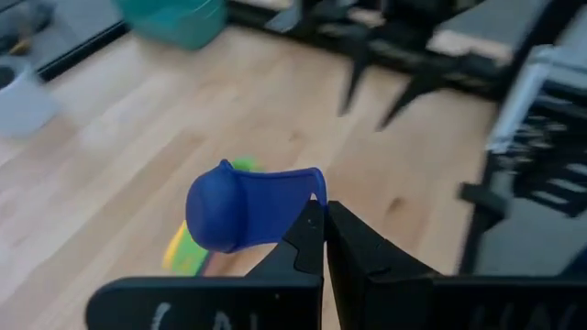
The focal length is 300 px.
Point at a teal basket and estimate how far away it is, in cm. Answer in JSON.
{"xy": [184, 23], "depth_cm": 52.7}
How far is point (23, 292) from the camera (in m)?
0.324
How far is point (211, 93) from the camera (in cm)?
51.3
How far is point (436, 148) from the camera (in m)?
0.434
